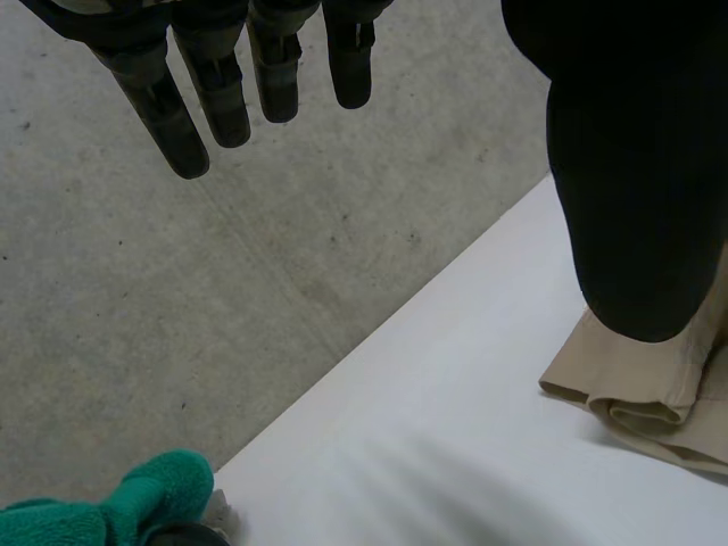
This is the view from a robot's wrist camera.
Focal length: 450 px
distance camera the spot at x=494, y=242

Around 70 cm.

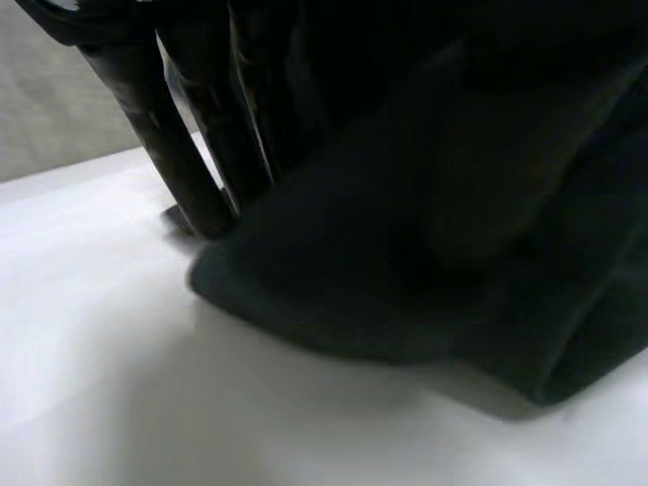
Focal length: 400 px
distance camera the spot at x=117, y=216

Around 33 cm.

